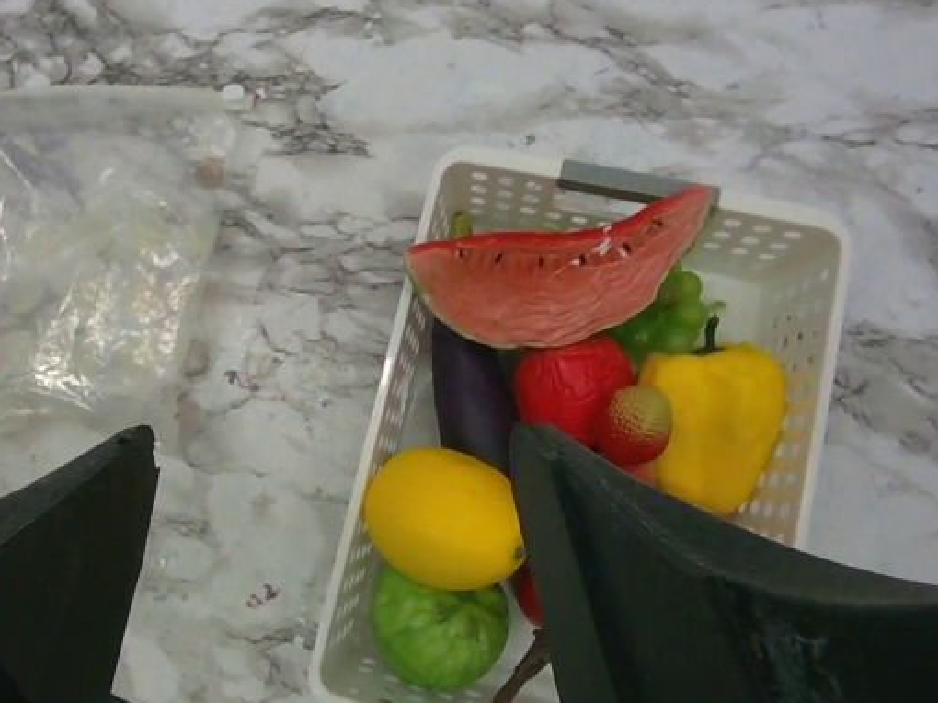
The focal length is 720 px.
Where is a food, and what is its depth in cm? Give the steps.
Position in the image: (438, 637)
Edges: (371, 623), (504, 643)
Size in pixels = √((504 − 371)² + (643 − 623)²) = 134 px
True size ≈ 6.7 cm
Depth = focal length × true size ÷ size in pixels = 720 × 6.7 ÷ 134 = 36.0 cm
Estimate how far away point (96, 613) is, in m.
0.114
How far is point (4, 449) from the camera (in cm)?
47.7
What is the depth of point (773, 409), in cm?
35.6
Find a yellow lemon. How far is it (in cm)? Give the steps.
Position in the image: (438, 508)
Edges: (443, 449), (443, 589)
Size in pixels = 589 − 449 = 140 px
True size ≈ 6.5 cm
Depth = focal length × true size ÷ size in pixels = 720 × 6.5 ÷ 140 = 33.4 cm
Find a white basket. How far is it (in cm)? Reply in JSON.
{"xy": [769, 258], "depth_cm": 39.5}
